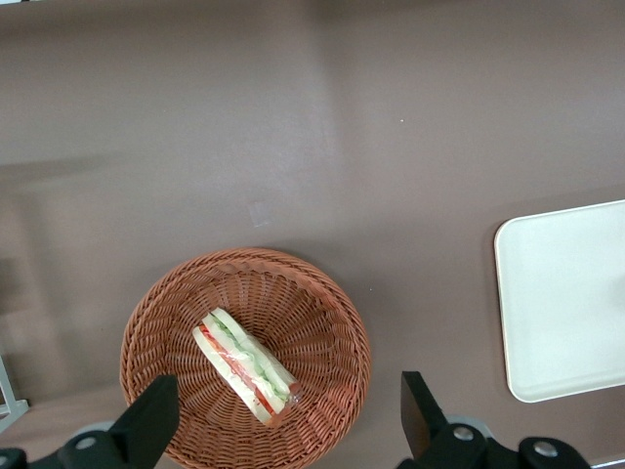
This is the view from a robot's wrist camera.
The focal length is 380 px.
Q1. If the end effector travels 18 cm straight along where it's pointed, does it stop short of the basket near [322, 322]? Format: JSON
A1. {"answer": true}

Q2. From the wrist camera, does the basket near [322, 322] show up left or right of the gripper? Format: JSON
A2. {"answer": "right"}

